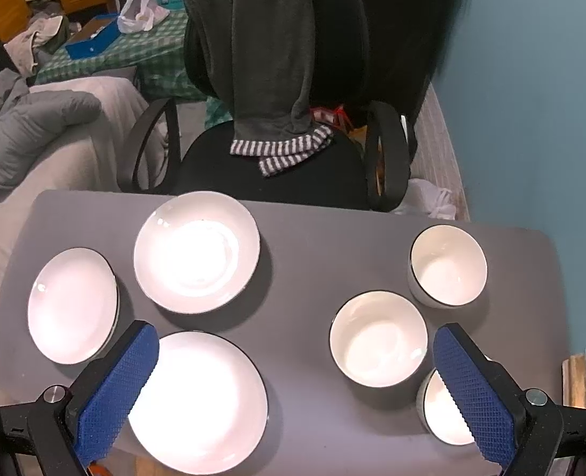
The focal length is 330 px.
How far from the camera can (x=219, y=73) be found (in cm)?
72.4

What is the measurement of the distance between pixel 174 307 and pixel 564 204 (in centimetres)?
62.0

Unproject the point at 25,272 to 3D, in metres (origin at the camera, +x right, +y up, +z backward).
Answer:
(-0.464, -0.061, -0.434)

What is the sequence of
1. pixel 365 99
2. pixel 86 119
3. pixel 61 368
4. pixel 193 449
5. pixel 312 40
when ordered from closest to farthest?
pixel 193 449
pixel 61 368
pixel 312 40
pixel 86 119
pixel 365 99

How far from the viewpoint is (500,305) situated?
0.41 metres

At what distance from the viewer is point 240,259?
16.55 inches

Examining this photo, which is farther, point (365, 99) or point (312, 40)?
point (365, 99)

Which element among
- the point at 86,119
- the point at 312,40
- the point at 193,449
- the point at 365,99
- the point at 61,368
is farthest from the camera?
the point at 365,99

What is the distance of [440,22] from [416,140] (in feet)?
1.64

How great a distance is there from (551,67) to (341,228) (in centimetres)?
50.2

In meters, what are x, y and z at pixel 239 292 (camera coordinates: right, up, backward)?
(-0.063, -0.064, -0.384)

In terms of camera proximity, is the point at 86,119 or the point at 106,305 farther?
the point at 86,119

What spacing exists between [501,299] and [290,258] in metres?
0.32

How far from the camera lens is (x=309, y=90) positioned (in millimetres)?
758

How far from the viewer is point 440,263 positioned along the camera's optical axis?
1.416 feet

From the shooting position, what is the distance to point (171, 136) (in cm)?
79.3

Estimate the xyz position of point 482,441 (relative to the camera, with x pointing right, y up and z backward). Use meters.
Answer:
(0.052, -0.057, -0.067)

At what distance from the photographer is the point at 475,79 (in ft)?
2.32

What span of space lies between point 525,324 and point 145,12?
1.98 meters

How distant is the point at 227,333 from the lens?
401 mm

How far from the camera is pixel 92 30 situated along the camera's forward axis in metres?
1.26

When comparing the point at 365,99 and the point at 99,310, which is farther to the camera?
the point at 365,99

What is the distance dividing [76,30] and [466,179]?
2592 millimetres
